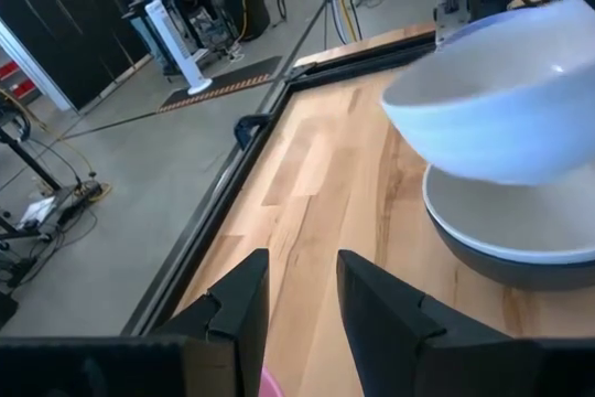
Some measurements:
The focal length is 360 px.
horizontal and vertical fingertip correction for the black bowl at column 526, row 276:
right 15.9 centimeters and down 7.0 centimeters
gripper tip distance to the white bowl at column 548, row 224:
28.3 centimeters
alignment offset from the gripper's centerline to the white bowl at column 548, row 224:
right 21.7 centimeters and down 6.1 centimeters
